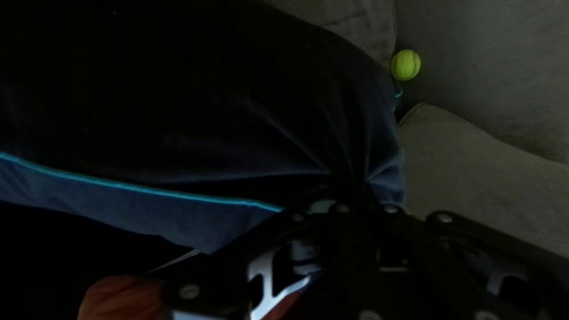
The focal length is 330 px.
gripper opening for the tennis ball ... 60 millimeters
the tennis ball depth estimate ... 684 millimeters
